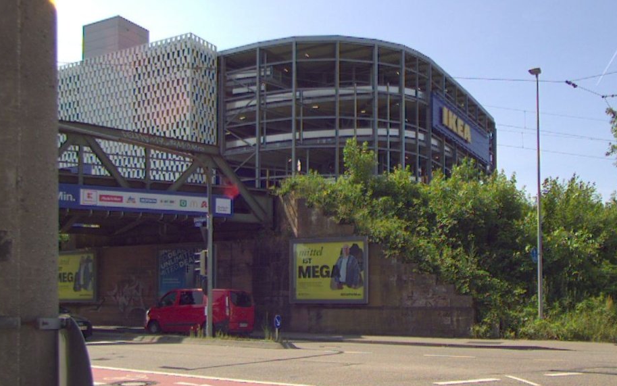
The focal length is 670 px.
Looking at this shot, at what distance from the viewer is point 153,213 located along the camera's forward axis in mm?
30280

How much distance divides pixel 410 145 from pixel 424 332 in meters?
55.1

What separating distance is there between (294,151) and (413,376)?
219ft

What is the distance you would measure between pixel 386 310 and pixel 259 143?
48.7 meters

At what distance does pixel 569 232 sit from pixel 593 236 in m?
1.06

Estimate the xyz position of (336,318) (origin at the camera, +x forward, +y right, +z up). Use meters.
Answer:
(29.23, 1.24, -5.38)

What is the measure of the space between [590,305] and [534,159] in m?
5.93

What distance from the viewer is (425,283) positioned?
90.1 ft

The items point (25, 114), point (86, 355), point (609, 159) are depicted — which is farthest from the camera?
point (609, 159)

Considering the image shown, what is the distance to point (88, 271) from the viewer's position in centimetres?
3694

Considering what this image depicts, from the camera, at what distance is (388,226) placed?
29.3 metres

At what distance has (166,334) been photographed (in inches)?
908

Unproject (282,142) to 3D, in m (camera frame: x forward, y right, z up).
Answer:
(73.05, -2.75, 5.13)

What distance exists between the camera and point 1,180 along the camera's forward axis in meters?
1.73

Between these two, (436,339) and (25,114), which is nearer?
(25,114)

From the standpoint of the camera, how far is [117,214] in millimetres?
33421

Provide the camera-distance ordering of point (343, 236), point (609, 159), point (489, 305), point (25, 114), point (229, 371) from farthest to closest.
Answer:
point (609, 159)
point (343, 236)
point (489, 305)
point (229, 371)
point (25, 114)

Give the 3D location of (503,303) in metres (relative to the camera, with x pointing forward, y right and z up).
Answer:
(27.04, 7.98, -4.38)

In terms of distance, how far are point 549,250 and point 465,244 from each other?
355cm

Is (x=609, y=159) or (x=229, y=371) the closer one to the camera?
(x=229, y=371)

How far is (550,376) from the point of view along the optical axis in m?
12.4

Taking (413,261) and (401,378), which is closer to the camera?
(401,378)

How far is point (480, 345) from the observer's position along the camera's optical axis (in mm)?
20793
